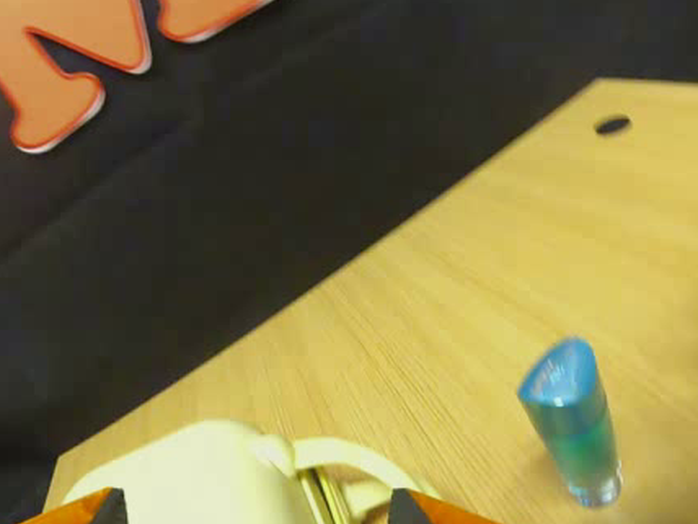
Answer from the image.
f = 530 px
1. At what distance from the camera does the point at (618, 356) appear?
398 millimeters
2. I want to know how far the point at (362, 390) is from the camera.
547 millimeters
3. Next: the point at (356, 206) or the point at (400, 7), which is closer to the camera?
the point at (400, 7)
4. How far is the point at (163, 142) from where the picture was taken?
609 millimeters
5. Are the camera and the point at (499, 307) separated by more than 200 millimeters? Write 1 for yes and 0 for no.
1
